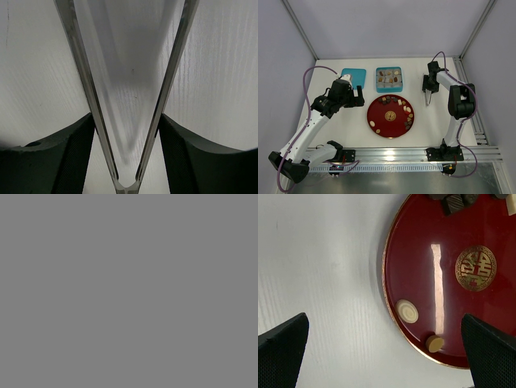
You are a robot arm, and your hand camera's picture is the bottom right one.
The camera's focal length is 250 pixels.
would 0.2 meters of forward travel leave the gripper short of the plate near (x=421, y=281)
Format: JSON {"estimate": false}
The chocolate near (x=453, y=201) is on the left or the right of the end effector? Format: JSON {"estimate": "right"}
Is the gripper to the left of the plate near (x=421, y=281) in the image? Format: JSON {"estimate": true}
